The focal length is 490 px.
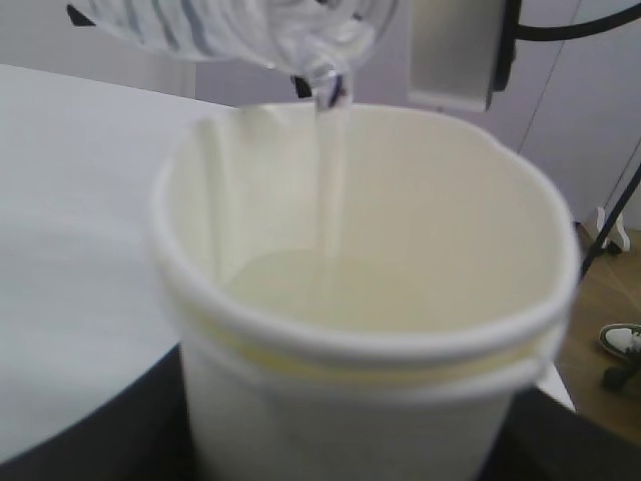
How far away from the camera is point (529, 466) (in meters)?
0.063

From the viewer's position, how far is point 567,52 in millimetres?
1684

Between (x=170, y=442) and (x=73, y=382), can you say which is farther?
(x=73, y=382)

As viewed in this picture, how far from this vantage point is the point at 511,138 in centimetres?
184.2

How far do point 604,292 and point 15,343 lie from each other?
1861 millimetres

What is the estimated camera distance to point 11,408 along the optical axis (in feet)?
0.581

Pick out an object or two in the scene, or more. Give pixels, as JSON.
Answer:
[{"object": "cup", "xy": [361, 337]}]

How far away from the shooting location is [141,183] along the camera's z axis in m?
0.339

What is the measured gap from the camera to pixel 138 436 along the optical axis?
64 millimetres

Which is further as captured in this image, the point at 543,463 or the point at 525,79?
the point at 525,79

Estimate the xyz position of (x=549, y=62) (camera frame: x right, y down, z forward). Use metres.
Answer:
(0.780, -0.551, 1.696)

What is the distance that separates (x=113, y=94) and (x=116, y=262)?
27.7 cm

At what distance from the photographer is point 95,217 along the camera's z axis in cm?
29.2

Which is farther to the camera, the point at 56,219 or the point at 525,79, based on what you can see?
the point at 525,79

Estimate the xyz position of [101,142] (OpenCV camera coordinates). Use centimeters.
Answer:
(-17.0, -6.3, 38.5)

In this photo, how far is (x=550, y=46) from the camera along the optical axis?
65.56 inches

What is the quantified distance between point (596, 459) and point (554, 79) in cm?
192.0

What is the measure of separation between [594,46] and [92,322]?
1892mm
